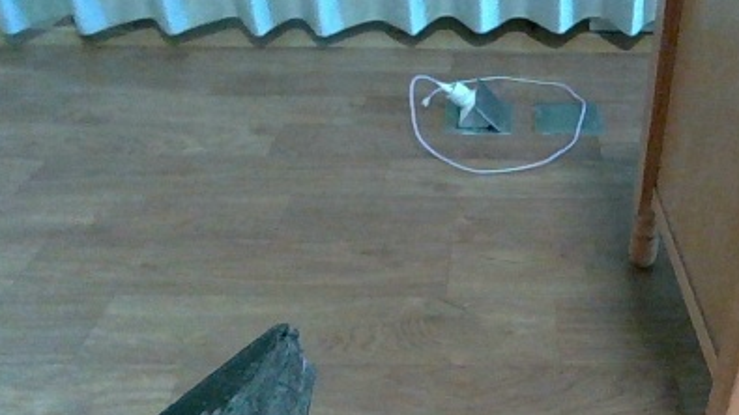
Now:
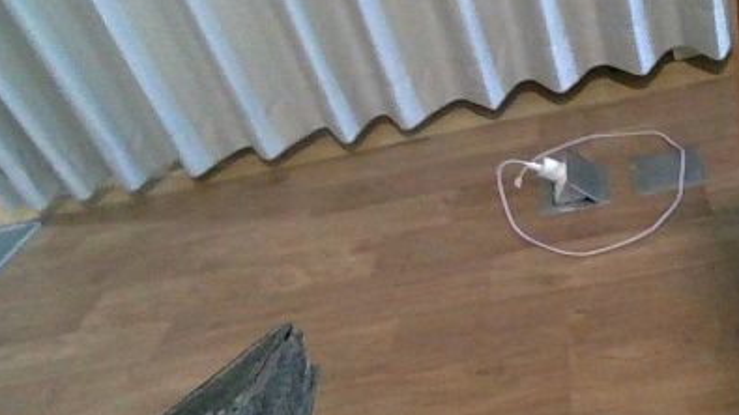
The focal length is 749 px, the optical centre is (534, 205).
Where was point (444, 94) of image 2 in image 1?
[365, 11]
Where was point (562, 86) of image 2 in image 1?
[482, 28]
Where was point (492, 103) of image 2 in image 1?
[413, 29]
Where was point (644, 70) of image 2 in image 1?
[561, 29]
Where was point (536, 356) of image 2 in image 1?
[420, 247]
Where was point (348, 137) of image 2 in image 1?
[260, 31]
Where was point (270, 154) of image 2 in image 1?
[173, 30]
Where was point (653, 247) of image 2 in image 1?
[544, 177]
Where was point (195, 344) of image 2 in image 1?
[69, 186]
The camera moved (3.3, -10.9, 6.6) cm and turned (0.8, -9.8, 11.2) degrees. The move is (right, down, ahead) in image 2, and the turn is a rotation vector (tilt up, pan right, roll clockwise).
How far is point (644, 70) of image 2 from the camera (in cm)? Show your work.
Same point in image 1: (561, 29)
Lens distortion: small
With the camera's turn undone = (561, 29) rotated by (-0.8, 9.8, -11.2) degrees = (656, 23)
Disparity in y = 23 - 70 = -47 px
Pixels from centre = 23 - 205 = -182 px
Depth = (focal length * move down - pixels from centre * move ahead) / disparity = (749 * (-10.9) - (-182) * 6.6) / (-47) = (-8164.1 - (-1201.2)) / (-47) = -6962.9 / (-47) = 148.1 cm
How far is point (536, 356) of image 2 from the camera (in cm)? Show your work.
Same point in image 1: (420, 247)
Lens distortion: small
With the camera's turn undone = (420, 247) rotated by (-0.8, 9.8, -11.2) degrees = (559, 266)
Disparity in y = 266 - 356 = -90 px
Pixels from centre = 266 - 205 = 61 px
Depth = (focal length * move down - pixels from centre * move ahead) / disparity = (749 * (-10.9) - 61 * 6.6) / (-90) = (-8164.1 - 402.6) / (-90) = -8566.7 / (-90) = 95.2 cm
